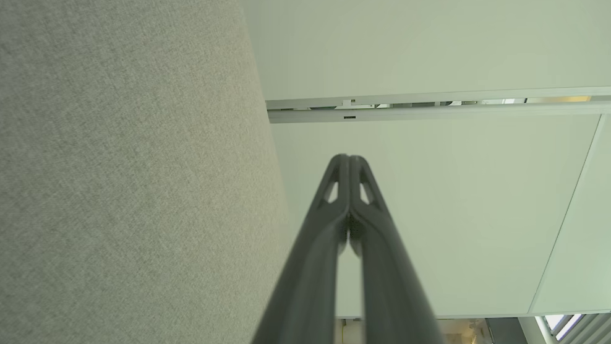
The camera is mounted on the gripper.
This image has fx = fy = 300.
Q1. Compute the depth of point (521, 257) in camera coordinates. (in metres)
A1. Looks like 1.088 m.

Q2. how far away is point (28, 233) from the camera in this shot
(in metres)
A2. It's 0.150 m away.

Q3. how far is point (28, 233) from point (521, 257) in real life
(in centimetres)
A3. About 137.5 cm, straight-line.

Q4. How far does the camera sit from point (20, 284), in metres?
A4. It's roughly 0.148 m from the lens.

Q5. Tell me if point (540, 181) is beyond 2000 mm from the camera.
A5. no

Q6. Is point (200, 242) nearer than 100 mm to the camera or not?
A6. no

